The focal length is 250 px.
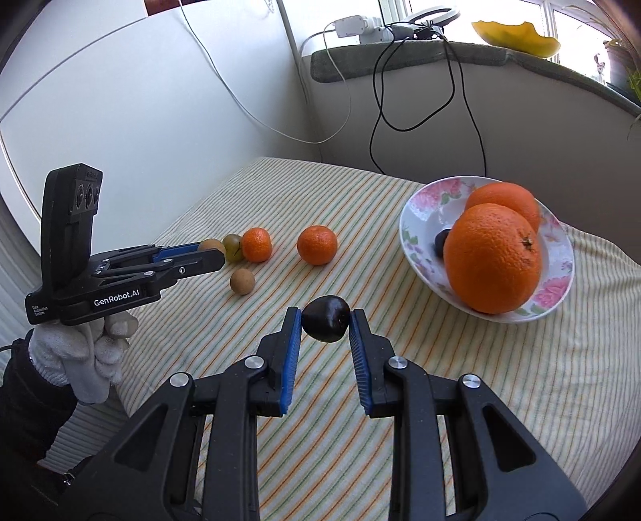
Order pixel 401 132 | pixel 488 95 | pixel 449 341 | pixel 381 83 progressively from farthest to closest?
pixel 401 132 > pixel 381 83 > pixel 488 95 > pixel 449 341

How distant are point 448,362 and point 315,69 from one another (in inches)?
23.05

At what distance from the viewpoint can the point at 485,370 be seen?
13.4 cm

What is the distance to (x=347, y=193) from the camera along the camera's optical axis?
0.312 metres

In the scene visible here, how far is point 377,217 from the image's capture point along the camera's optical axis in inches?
10.66

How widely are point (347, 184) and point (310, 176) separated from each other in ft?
0.252

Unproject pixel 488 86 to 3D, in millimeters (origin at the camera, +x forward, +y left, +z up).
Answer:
(272, -282, 283)

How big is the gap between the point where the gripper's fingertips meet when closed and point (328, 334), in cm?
1.9

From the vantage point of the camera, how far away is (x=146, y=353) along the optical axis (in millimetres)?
203

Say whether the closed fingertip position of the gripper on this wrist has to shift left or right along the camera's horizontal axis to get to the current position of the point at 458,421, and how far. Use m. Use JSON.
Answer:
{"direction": "right", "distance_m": 0.042}

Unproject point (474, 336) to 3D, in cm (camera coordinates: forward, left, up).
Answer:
(15.5, -11.6, -6.3)

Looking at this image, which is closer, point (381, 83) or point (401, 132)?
point (381, 83)

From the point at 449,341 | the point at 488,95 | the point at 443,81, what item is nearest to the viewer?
the point at 449,341

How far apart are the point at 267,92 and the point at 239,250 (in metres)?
0.395

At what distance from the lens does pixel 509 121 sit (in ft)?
0.955

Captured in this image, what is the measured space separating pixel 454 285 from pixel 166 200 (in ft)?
1.475

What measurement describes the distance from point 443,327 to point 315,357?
102 mm

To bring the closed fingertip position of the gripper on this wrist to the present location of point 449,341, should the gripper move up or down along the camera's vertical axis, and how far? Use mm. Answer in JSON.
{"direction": "down", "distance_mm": 30}

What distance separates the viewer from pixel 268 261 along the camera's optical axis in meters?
0.266

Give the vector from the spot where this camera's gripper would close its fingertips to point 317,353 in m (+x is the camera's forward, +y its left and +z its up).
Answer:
(0.049, 0.005, -0.040)

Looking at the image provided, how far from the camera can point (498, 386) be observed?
0.400 ft

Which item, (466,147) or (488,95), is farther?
(466,147)

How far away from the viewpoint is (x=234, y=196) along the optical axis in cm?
39.1

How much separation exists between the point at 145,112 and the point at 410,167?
53.9 centimetres

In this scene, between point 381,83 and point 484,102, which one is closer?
point 484,102

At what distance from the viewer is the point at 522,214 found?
14.6 centimetres

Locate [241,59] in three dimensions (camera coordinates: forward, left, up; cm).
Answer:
(36.7, 16.4, 39.5)
